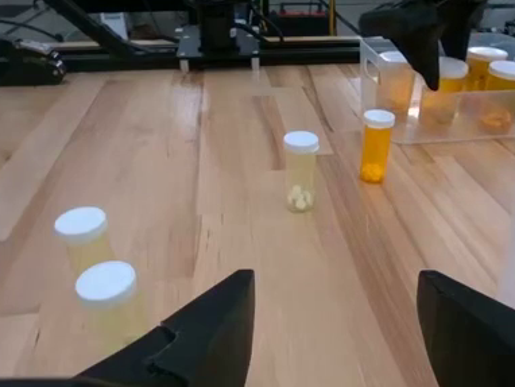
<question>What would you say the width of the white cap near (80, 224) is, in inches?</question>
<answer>approx. 1.0in</answer>
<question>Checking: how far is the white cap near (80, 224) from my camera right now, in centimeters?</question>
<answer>approx. 24.4cm</answer>
